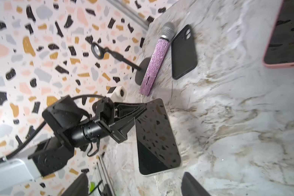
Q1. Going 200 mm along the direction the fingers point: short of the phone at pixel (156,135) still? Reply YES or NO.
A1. NO.

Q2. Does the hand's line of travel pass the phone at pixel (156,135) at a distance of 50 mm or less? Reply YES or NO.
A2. NO.

